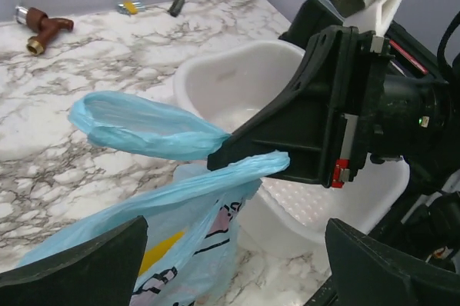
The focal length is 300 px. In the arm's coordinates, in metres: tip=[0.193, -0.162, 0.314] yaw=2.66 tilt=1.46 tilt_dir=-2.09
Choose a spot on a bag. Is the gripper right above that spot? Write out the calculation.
Bag: pixel (187, 271)
Where the gripper would land: (198, 281)
Offset right in the picture ≈ -0.010 m
Offset up in the picture ≈ 0.005 m
Picture right, in the arm's axes = (cos(yaw), sin(yaw)) = (cos(2.66), sin(2.66)) = (-0.886, 0.463)
Picture up, in the arm's axes = (-sin(yaw), cos(yaw)) = (-0.463, -0.886)
Move = offset right × picture right + offset up × picture up = -0.010 × (-0.886, 0.463) + 0.005 × (-0.463, -0.886) = (0.007, -0.009) m
Target = tip + move = (0.193, -0.162) + (0.007, -0.009) = (0.200, -0.171) m
Distance to move = √(0.007² + (-0.009)²) = 0.011 m
Lined up (within 0.02 m)? 0.011 < 0.02, so yes
